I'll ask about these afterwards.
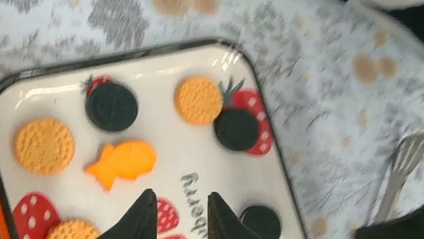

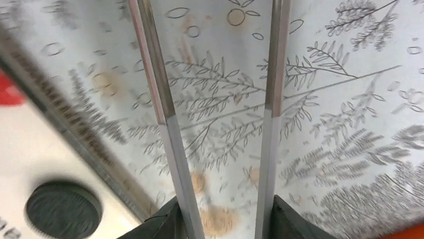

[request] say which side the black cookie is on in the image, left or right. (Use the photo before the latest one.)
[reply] left
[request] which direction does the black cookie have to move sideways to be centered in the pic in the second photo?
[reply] right
